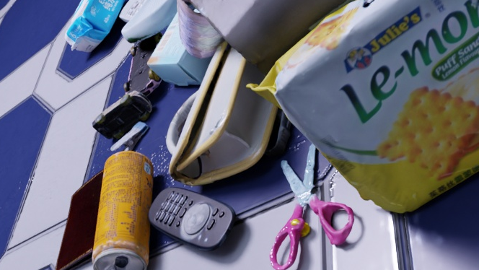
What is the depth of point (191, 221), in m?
0.646
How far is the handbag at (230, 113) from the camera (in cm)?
71.6
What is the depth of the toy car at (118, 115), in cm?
89.2
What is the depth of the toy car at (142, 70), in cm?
92.8
